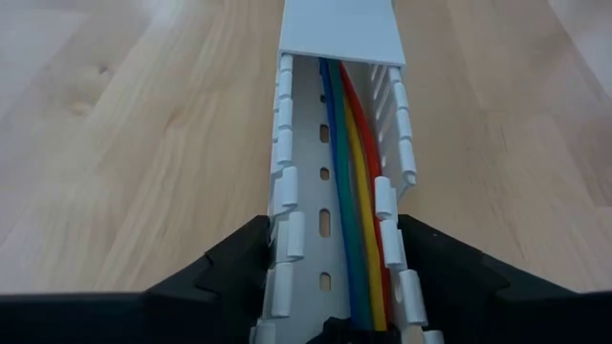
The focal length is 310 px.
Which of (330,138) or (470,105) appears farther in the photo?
(470,105)

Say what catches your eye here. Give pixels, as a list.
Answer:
- cables (351, 220)

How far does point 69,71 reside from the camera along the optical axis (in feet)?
0.587

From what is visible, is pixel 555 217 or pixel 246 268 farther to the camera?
pixel 555 217

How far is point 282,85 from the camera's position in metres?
0.111

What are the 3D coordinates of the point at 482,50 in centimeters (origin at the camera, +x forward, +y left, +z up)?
(20.9, -11.9, 8.5)

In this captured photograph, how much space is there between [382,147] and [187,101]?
111mm

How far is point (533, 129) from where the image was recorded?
17.1cm

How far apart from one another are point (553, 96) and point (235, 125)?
190mm

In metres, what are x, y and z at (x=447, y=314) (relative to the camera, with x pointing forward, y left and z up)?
(0.075, -0.034, -0.034)

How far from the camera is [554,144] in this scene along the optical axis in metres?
0.166

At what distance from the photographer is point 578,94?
0.189 metres

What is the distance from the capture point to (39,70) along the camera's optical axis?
178 mm

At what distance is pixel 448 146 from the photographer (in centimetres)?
16.2

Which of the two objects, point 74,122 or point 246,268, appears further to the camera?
point 74,122

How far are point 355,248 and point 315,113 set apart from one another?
0.070 metres

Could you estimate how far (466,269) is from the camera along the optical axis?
0.067 meters

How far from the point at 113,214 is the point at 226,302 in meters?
0.098
